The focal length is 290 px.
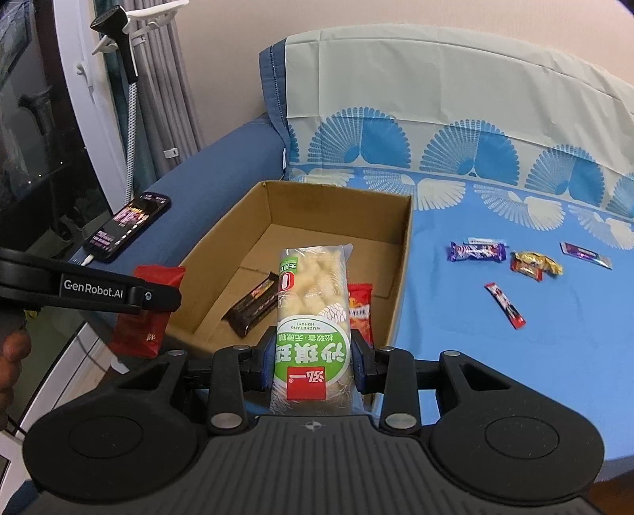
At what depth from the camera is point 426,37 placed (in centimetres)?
52.0

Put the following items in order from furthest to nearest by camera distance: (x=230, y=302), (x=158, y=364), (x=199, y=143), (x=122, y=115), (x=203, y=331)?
(x=199, y=143) > (x=122, y=115) > (x=230, y=302) > (x=203, y=331) > (x=158, y=364)

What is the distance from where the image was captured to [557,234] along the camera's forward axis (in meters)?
0.521

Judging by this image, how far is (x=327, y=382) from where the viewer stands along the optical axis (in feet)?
0.367

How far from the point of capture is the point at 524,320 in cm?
38.5

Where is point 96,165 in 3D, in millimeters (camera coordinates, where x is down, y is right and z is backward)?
(-389, -854, -878)

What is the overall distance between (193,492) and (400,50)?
797 millimetres

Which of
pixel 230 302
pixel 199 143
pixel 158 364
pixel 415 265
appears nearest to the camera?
pixel 158 364

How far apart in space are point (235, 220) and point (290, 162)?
14.79 inches

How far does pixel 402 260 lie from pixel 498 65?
0.594 meters

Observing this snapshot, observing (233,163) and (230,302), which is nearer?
(230,302)

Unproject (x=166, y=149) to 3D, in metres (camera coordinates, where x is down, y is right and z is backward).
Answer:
(-0.385, -0.492, -0.845)

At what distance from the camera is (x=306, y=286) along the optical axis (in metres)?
0.145

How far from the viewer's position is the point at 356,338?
0.123 m

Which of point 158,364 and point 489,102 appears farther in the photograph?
point 489,102

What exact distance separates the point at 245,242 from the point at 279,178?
0.294 meters

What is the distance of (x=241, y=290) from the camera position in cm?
46.5

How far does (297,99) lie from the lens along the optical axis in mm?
695

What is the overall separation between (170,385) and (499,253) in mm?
572

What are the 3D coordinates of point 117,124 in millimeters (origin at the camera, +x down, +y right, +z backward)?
(-489, -688, -778)

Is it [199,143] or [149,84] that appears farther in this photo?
[199,143]

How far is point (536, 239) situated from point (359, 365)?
0.636m

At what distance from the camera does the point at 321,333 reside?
0.413ft
